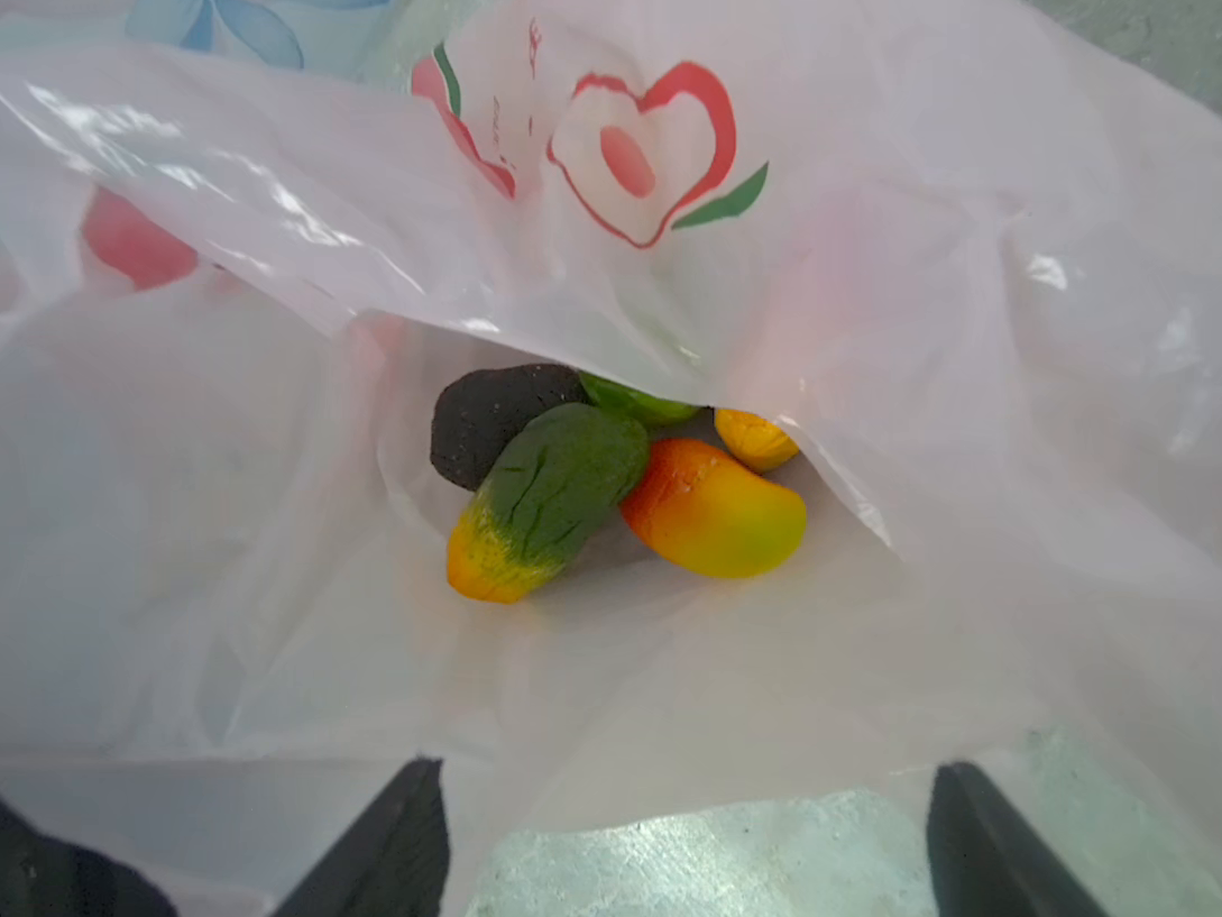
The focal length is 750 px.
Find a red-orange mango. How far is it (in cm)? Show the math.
Location: (714, 522)
Endpoints: (643, 478), (790, 556)
Span in pixels = √((790 − 643)² + (556 − 478)²) = 166 px
Real span ≈ 6.3 cm
Depth = focal length × real span / span in pixels = 750 × 6.3 / 166 = 28.5 cm
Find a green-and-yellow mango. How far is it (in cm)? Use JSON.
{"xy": [540, 505], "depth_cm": 26.5}
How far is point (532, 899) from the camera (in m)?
0.33
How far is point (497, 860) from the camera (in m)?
0.34
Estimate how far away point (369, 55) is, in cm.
51.1
